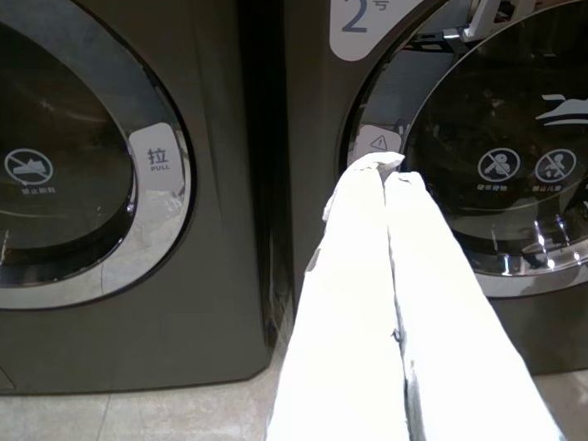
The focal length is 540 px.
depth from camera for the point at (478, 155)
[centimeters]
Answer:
69cm
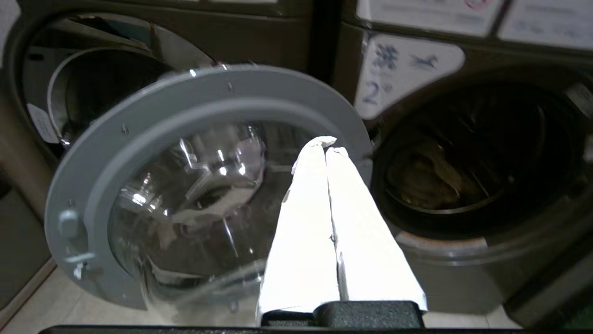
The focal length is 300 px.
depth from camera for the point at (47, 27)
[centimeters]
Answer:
54cm
